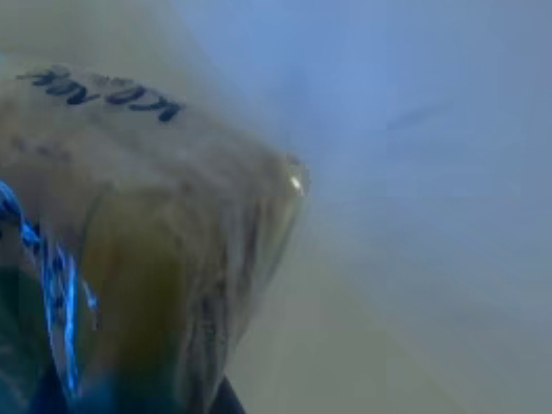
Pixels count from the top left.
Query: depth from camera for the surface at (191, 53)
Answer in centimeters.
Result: around 19.3 cm
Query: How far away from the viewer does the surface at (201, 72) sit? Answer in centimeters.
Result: around 19.7 cm
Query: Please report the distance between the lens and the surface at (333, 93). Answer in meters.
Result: around 0.192 m
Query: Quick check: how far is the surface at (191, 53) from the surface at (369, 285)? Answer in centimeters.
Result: around 9.2 cm
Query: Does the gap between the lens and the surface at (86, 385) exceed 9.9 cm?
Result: no
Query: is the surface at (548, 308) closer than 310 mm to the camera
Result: yes
